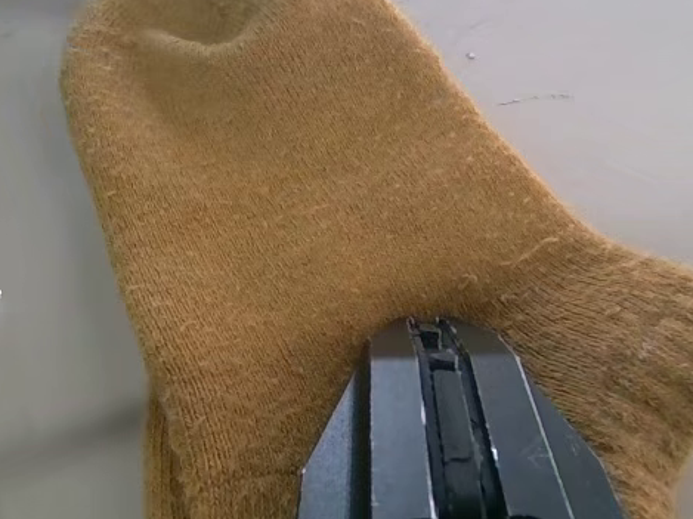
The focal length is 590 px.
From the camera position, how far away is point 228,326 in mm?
96

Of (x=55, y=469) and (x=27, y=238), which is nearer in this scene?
(x=55, y=469)

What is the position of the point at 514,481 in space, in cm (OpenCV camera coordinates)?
(1.8, 2.3, 6.0)

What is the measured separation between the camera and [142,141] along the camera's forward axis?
0.391ft

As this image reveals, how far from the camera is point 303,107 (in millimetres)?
120

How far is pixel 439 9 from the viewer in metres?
0.167

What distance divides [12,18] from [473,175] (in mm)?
140

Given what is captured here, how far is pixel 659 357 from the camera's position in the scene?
0.280ft

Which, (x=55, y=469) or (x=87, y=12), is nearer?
(x=55, y=469)

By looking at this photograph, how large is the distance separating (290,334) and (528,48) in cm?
11.1

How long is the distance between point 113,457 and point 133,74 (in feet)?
0.260

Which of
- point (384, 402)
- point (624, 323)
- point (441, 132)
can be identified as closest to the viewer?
point (384, 402)

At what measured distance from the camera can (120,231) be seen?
0.108 meters

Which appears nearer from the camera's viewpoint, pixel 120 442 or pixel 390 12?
pixel 120 442

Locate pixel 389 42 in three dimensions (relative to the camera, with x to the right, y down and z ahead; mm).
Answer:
(9, -45, 123)

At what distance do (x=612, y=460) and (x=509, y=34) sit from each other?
0.401ft

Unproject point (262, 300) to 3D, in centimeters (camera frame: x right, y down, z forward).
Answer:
(-1.4, 0.7, 10.0)

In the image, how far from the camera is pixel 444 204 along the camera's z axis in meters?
0.105

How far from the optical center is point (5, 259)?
123mm

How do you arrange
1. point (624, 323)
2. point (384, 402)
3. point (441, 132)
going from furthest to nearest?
point (441, 132) > point (624, 323) > point (384, 402)

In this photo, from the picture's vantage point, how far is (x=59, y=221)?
5.02 inches

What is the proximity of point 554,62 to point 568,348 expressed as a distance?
0.312 ft

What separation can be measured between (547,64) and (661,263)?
81 millimetres
